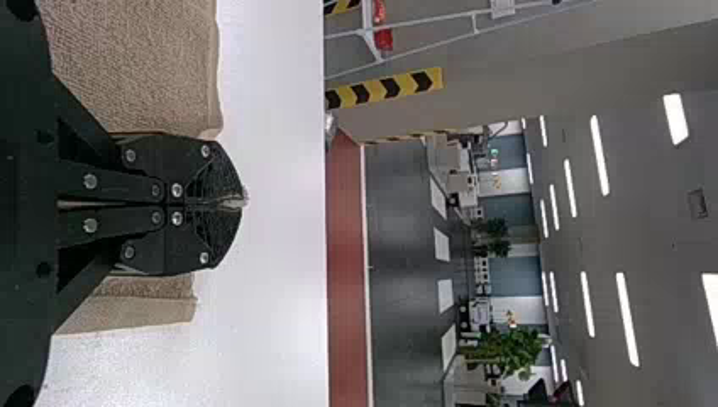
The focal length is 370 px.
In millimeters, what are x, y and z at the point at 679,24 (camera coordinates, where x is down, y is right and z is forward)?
(-821, 1460, 1692)

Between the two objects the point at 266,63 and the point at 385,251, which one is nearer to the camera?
the point at 266,63

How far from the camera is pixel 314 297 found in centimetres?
38.1

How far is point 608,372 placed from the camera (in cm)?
629.0

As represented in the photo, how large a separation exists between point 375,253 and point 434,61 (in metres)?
1.76

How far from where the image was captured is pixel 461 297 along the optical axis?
961.8 cm

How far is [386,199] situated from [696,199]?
2713 mm

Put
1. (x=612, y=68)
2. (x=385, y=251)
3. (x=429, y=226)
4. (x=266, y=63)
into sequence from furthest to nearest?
(x=429, y=226), (x=385, y=251), (x=612, y=68), (x=266, y=63)

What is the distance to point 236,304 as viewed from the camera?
0.27m

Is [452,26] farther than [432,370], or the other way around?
[432,370]

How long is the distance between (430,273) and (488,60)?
4.21 m

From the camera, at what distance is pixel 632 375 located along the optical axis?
5.18m

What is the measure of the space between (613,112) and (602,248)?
2332mm

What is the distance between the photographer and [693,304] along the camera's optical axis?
11.157 ft

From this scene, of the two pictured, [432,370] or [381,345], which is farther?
[432,370]

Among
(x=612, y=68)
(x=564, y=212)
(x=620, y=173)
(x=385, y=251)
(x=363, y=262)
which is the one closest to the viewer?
(x=612, y=68)

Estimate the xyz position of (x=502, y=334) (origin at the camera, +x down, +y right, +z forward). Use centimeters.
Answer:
(308.2, 319.1, 849.3)

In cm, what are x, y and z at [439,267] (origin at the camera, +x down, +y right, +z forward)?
(117.5, 135.3, 664.7)

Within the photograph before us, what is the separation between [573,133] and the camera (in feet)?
23.59

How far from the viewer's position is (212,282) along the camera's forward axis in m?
0.25

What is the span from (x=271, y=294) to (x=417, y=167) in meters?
5.41

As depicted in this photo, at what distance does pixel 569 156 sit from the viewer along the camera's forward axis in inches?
303.68

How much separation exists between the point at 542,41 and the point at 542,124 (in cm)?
834.2
